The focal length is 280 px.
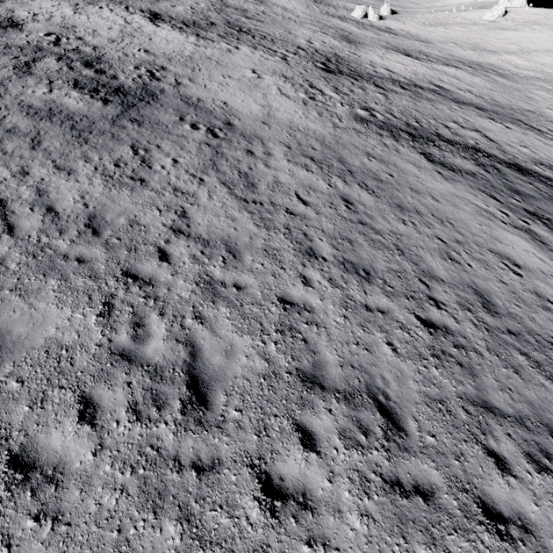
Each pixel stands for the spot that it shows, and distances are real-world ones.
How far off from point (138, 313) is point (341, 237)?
6.88m

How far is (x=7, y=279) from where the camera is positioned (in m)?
6.58

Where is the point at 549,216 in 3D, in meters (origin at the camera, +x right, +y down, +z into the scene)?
(13.81, -3.06, 14.25)

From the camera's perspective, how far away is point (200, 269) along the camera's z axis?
25.8 ft

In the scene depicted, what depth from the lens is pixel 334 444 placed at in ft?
18.1

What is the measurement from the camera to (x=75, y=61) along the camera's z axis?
16.9m

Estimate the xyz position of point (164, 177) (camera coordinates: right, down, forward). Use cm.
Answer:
(-418, -370, 1046)

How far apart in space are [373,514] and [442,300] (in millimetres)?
6218

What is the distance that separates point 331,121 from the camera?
703 inches

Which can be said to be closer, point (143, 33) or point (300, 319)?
point (300, 319)

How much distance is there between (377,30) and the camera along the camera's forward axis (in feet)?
185

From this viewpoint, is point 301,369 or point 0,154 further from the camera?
point 0,154

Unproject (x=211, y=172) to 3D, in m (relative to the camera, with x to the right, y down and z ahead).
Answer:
(-2.64, -4.20, 11.29)

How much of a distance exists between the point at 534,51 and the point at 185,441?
8097 cm

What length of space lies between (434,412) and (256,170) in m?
10.5

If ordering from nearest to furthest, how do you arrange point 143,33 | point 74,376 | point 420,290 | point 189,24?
point 74,376, point 420,290, point 143,33, point 189,24

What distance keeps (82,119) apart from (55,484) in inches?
542

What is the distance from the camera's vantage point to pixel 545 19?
59.3m

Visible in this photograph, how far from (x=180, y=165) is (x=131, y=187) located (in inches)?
92.5

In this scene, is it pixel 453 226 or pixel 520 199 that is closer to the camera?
pixel 453 226

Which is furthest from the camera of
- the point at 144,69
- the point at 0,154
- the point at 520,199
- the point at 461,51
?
the point at 461,51

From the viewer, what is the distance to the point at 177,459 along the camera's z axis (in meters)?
4.92

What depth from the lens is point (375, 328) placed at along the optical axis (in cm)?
757
